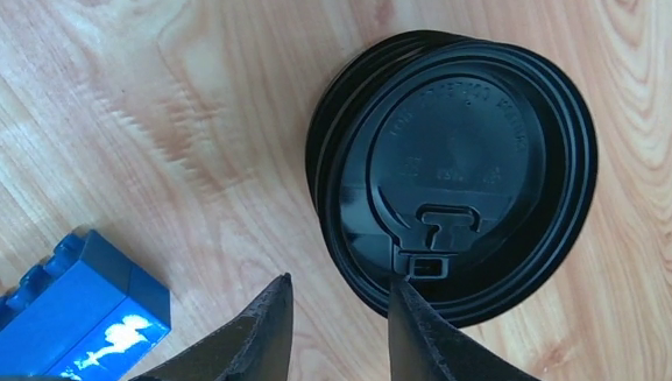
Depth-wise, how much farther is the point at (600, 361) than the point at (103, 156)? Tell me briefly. Around 11.0 centimeters deeper.
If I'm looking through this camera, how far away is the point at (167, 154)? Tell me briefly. I'd say 18.6 centimeters.
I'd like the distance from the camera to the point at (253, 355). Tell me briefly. Looks like 8.8 centimeters.
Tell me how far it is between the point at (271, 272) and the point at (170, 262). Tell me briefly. 4.1 centimeters
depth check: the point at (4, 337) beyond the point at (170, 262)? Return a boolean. False
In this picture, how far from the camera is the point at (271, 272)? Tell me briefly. Maybe 21.0 centimeters.
